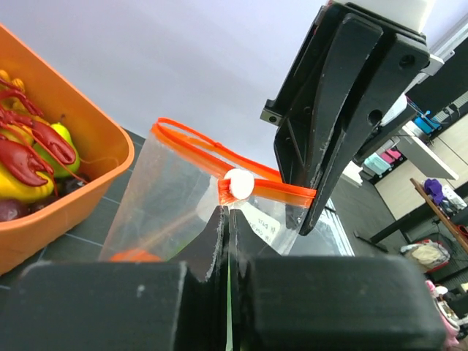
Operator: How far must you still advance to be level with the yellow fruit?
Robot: Around 164 mm to go.
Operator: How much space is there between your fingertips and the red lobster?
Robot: roughly 393 mm
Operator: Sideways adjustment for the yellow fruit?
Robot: About 297 mm left.
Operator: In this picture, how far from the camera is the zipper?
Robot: 167 mm.
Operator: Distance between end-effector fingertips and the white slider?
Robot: Estimated at 16 mm.
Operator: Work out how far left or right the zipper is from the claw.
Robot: Approximately 31 mm right.
